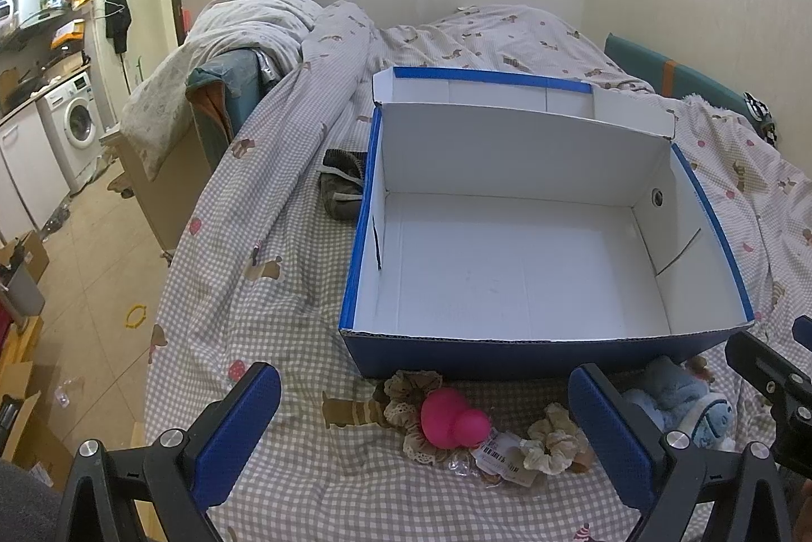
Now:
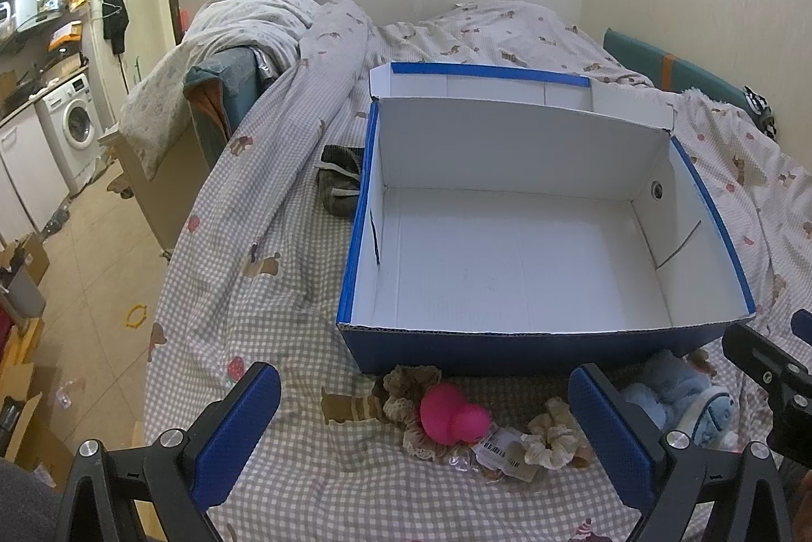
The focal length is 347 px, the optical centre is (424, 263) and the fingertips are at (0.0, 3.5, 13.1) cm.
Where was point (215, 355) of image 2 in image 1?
[216, 358]
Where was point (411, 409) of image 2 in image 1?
[412, 413]
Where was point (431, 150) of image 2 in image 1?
[435, 156]
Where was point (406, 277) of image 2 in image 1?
[408, 281]
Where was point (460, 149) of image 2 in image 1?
[465, 156]
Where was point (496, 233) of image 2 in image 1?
[498, 239]
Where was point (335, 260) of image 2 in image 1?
[336, 264]
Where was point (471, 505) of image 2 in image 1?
[470, 509]
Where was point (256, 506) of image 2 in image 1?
[257, 509]
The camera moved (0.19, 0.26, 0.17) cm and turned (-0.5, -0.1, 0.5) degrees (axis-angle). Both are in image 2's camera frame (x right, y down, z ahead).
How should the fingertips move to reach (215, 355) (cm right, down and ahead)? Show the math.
Same point in image 1: (216, 358)
Lens distortion: too large to triangulate
Depth ≈ 28.1 cm
Right of the camera ≈ -20.1 cm
Down from the camera ≈ 8.9 cm
Offset = (right, down, depth) - fingertips = (-20.1, 8.9, 28.1) - (0.0, 3.5, 13.1) = (-20.1, 5.4, 15.0) cm
Is that point where the fingertips would close? no
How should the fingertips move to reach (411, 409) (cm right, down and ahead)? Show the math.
Same point in image 1: (412, 413)
Lens distortion: small
With the camera's turn undone = (412, 413) rotated by (0.5, 0.1, -0.5) degrees = (414, 410)
Shift in x = 414 - 411 = 3 px, too small to triangulate
Depth ≈ 23.5 cm
Right of the camera ≈ -0.9 cm
Down from the camera ≈ 10.5 cm
Offset = (right, down, depth) - fingertips = (-0.9, 10.5, 23.5) - (0.0, 3.5, 13.1) = (-0.9, 7.0, 10.4) cm
Is that point where the fingertips would close? no
